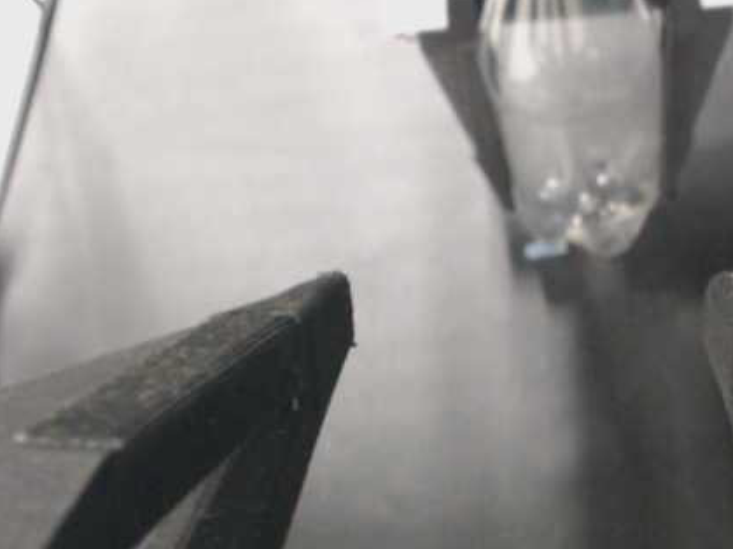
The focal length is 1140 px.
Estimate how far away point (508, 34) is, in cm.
39.2
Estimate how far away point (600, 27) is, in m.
0.387
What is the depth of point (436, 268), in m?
0.507
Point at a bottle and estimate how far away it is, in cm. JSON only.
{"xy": [571, 41], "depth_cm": 38.8}
